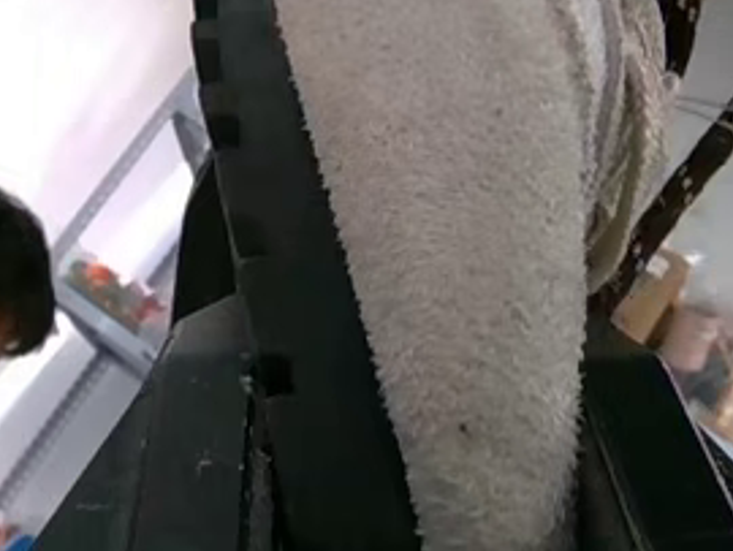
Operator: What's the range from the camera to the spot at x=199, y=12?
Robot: 10.5 cm from the camera.
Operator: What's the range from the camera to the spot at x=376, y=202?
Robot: 7.5 cm from the camera.
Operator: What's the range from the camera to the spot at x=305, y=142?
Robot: 8.5 cm from the camera.
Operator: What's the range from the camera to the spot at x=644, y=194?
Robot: 10.9 cm from the camera.
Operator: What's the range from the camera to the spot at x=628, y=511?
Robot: 6.6 cm from the camera.
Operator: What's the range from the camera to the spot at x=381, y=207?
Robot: 7.5 cm from the camera.
